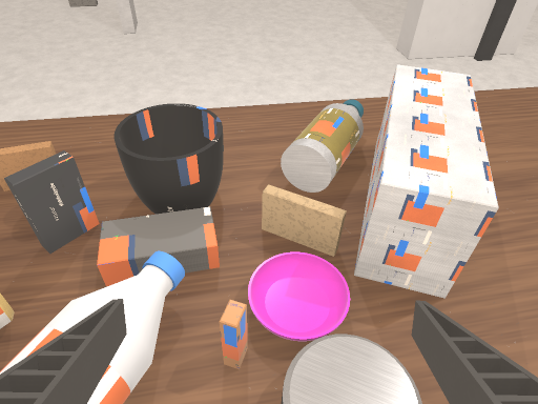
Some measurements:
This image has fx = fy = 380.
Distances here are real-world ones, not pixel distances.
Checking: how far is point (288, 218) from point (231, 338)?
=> 0.13 m
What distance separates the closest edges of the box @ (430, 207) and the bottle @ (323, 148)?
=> 0.02 m
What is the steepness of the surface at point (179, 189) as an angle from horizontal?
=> 85 degrees
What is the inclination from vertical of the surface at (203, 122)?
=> 1 degree
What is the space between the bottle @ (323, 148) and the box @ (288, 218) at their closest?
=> 0.06 m
